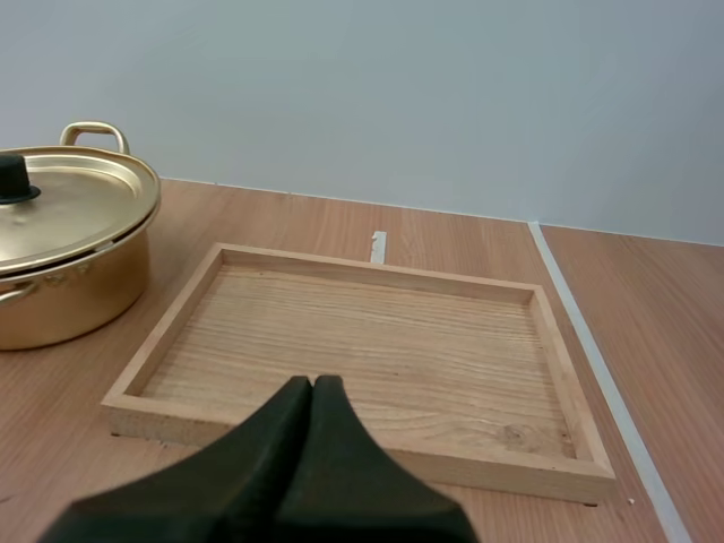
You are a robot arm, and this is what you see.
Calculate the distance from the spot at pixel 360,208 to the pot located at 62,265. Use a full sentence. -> The vector from the spot at pixel 360,208 to the pot located at 62,265 has a length of 0.290 metres.
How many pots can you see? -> There is one pot.
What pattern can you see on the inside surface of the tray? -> Wood grain lines
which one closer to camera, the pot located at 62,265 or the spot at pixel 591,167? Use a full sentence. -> Of the two, the pot located at 62,265 and the spot at pixel 591,167, the one nearest the camera is the pot located at 62,265.
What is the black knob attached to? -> The black knob is on top of the pot's gold lid.
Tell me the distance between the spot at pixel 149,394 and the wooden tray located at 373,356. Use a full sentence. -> The wooden tray located at 373,356 lies at a distance from the spot at pixel 149,394 of about 0.134 metres.
